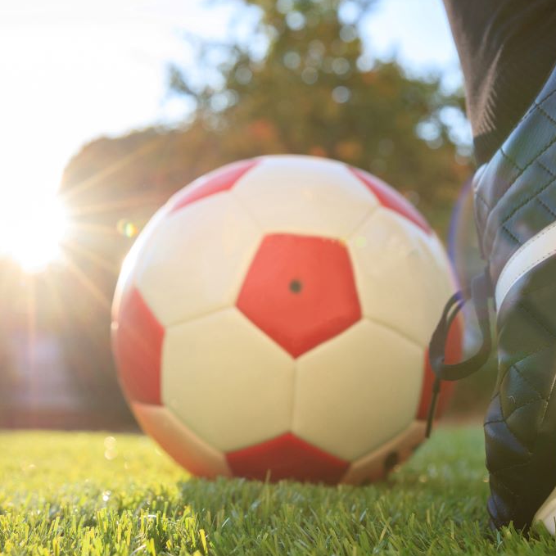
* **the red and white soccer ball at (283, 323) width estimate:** 234 millimeters.
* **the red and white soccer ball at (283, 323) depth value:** 628 millimeters.
